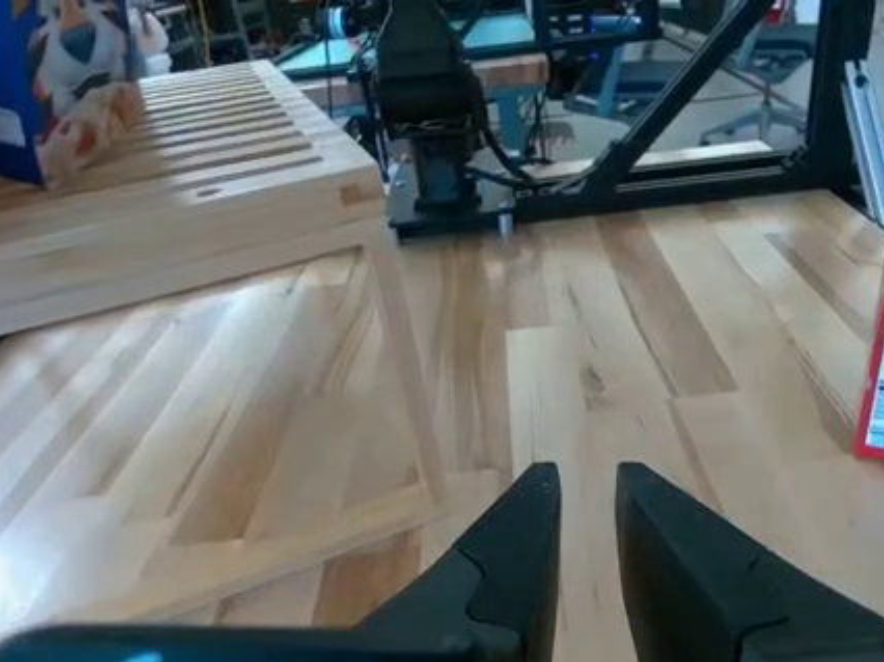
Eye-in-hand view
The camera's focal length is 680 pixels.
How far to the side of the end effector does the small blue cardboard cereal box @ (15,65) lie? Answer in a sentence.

The side offset from the fingertips to the small blue cardboard cereal box @ (15,65) works out to 7.5 in to the left.

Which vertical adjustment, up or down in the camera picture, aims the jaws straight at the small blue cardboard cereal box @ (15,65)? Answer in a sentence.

For pointing at the small blue cardboard cereal box @ (15,65), the required shift in the wrist image is up.

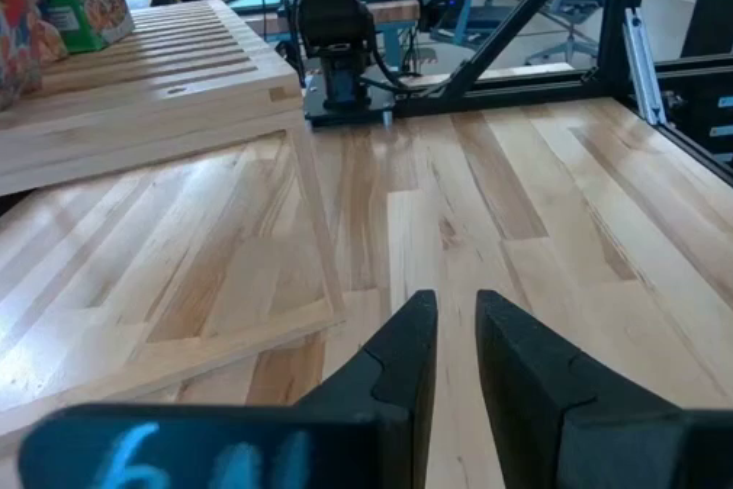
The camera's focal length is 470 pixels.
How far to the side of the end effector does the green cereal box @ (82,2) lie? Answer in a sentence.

The side offset from the fingertips to the green cereal box @ (82,2) works out to 9.0 in to the left.

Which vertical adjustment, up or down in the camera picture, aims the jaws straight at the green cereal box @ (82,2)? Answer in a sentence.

For pointing at the green cereal box @ (82,2), the required shift in the wrist image is up.

